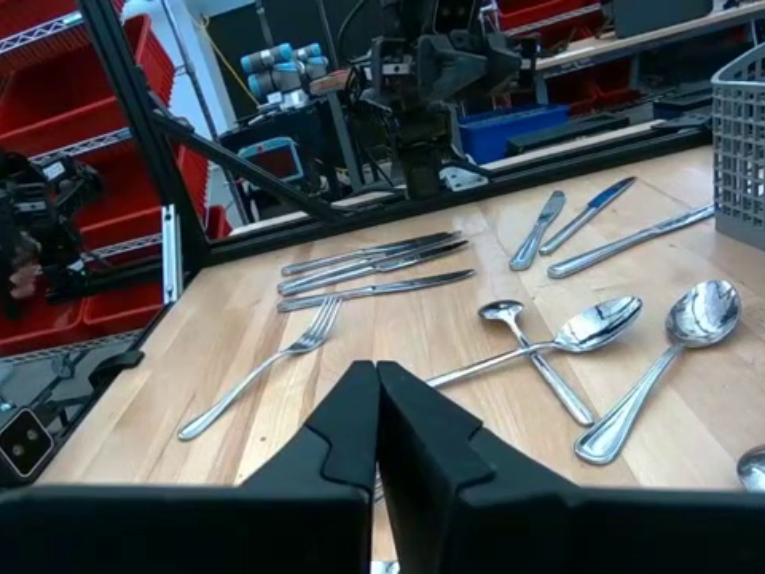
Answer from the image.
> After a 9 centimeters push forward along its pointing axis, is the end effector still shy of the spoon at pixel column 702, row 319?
yes
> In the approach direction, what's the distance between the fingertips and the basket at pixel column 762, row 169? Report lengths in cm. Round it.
30
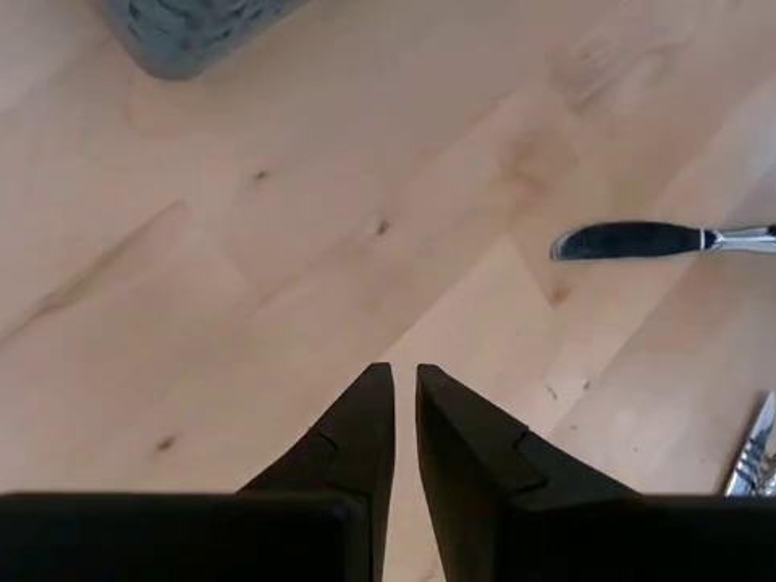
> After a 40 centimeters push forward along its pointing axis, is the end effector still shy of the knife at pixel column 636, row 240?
no
